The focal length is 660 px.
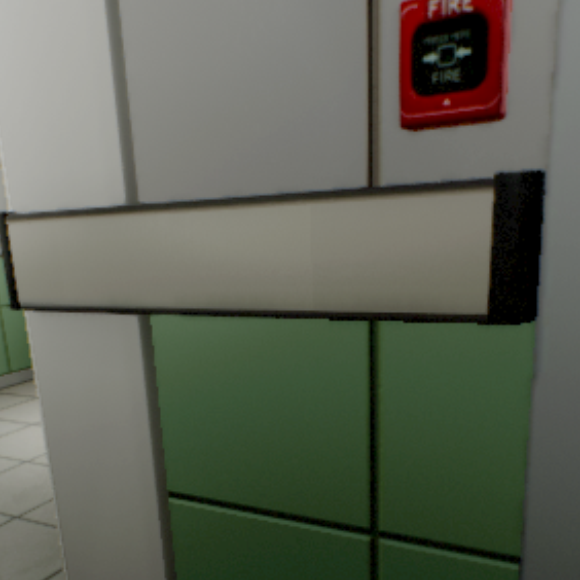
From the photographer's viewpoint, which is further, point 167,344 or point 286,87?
point 167,344

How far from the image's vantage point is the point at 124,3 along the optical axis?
114 centimetres

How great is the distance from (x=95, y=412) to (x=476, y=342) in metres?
0.73

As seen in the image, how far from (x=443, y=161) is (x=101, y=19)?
0.59 meters

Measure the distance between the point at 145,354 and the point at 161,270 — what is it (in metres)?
0.17

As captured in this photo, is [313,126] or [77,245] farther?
[77,245]

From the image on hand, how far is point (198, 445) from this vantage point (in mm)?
1178

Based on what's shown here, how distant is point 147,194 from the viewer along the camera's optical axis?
117 cm

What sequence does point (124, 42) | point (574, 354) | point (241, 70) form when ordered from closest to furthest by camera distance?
point (574, 354) → point (241, 70) → point (124, 42)

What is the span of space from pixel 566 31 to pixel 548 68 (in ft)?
0.15

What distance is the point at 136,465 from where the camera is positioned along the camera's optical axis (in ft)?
3.99

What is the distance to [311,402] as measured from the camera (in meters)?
1.06

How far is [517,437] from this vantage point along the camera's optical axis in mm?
921

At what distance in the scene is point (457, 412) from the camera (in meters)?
0.96

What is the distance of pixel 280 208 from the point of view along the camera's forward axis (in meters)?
1.00

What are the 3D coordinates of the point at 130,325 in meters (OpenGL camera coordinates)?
(-0.29, -0.07, -1.18)

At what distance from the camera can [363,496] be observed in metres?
1.04

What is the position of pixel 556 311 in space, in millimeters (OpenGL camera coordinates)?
(336, -35, -863)

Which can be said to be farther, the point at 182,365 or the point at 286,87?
the point at 182,365

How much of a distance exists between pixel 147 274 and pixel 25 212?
32 centimetres

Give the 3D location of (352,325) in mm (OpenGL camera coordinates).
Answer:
(94, -62, -1018)

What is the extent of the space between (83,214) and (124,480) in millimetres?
502

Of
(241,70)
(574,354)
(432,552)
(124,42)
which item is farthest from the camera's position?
(124,42)
